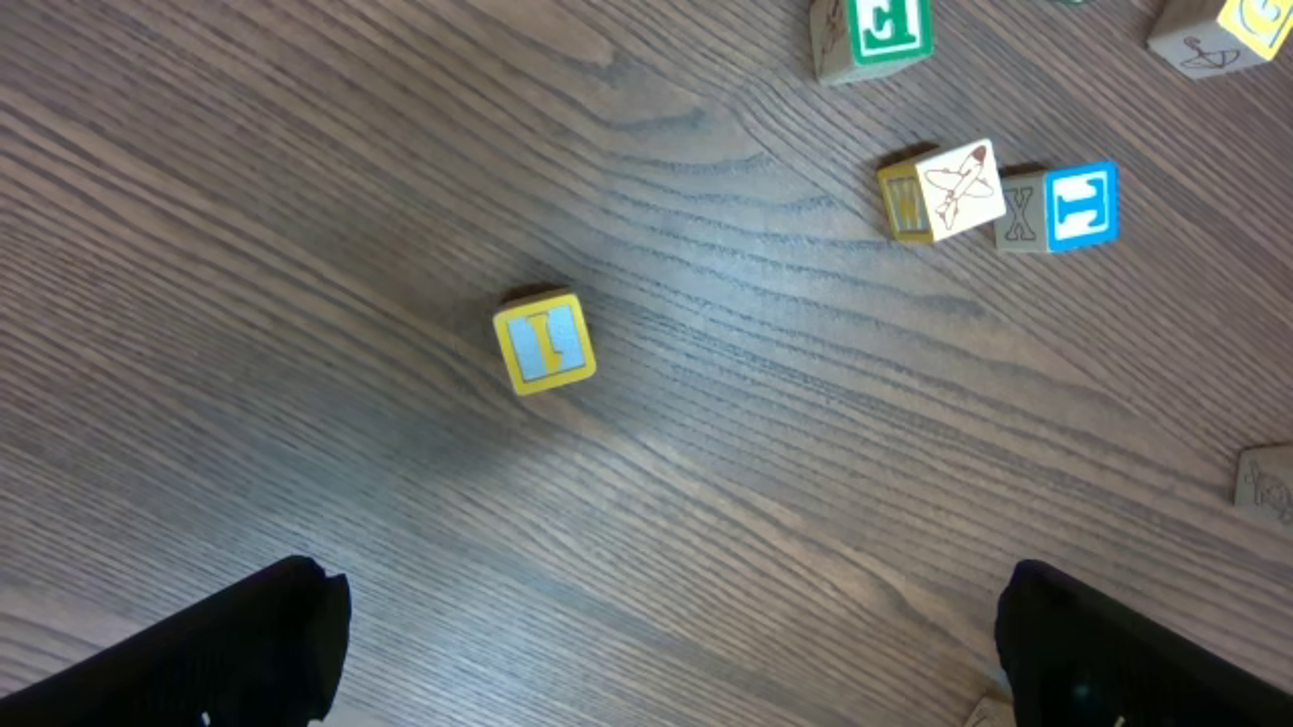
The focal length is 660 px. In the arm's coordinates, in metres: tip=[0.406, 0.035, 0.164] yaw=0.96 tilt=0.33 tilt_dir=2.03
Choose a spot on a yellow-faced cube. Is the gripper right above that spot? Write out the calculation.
Yellow-faced cube: at (540, 330)
Spot straight below the gripper: (578, 379)
Gap right in the picture: about -0.015 m
Gap up in the picture: about 0.023 m
Picture right, in the arm's axes = (cos(yaw), sin(yaw)) = (cos(0.96), sin(0.96)) = (0.574, 0.819)
Picture up, in the arm's axes = (-sin(yaw), cos(yaw)) = (-0.819, 0.574)
Move = gap right * picture right + gap up * picture up = -0.015 * (0.574, 0.819) + 0.023 * (-0.819, 0.574) = (-0.027, 0.001) m
Target = tip + move = (0.406, 0.035) + (-0.027, 0.001) = (0.379, 0.036) m
Length of the move = sqrt((-0.027)^2 + 0.001^2) = 0.027 m
Lined up (within 0.02 m)? 0.027 >= 0.02, so no
